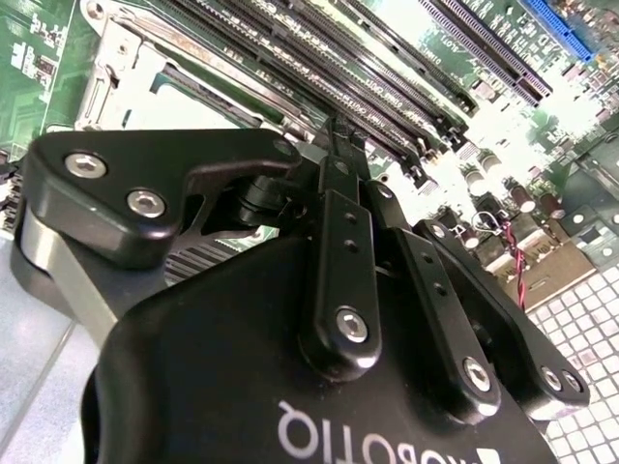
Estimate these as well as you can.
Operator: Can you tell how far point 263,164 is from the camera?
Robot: About 0.11 m.
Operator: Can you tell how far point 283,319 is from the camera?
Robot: About 0.07 m.
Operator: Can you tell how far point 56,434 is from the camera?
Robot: About 0.15 m.
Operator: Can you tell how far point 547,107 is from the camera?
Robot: About 0.15 m.
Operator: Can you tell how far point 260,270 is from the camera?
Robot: About 0.08 m.
